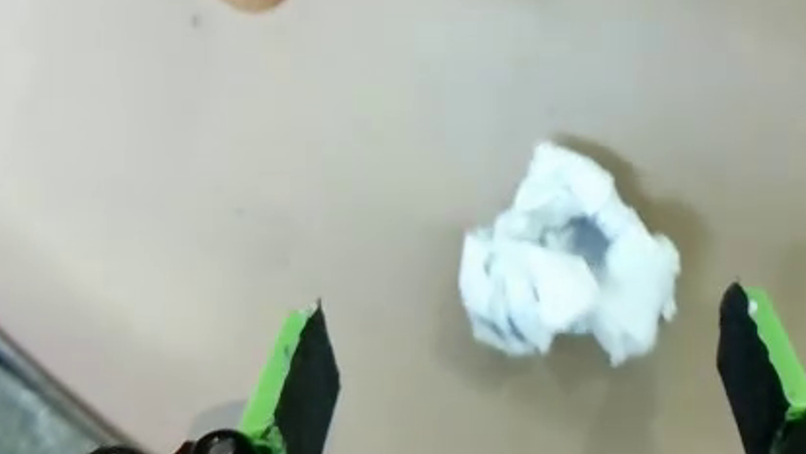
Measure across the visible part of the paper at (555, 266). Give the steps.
Physical span: about 4.9 cm
Edge pixels: (497, 218), (652, 345)
Span in the image = sqrt((652 - 497)^2 + (345 - 218)^2) = 200 px
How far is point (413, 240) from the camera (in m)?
0.20
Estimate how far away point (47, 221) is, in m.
0.24
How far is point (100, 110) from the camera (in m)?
0.23
